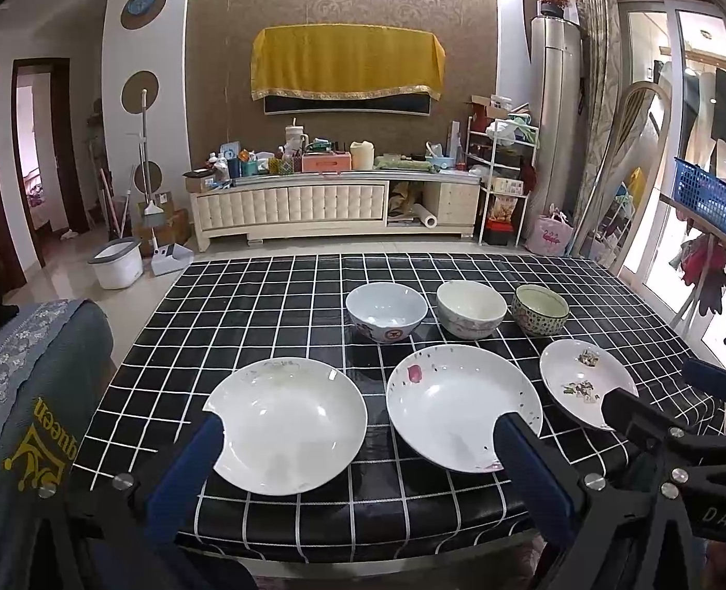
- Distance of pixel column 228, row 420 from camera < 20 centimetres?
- No
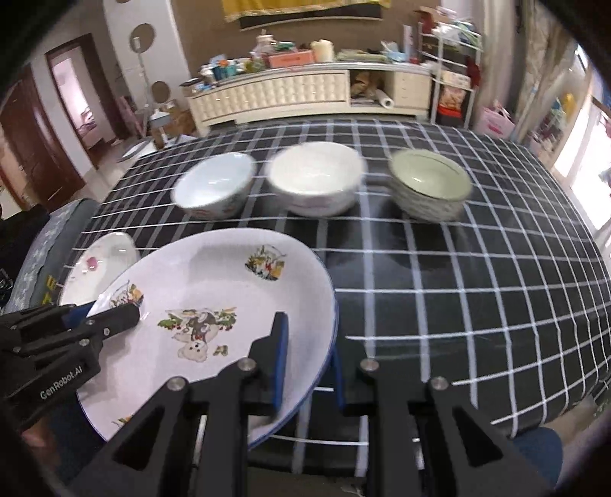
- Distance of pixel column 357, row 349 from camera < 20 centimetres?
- Yes
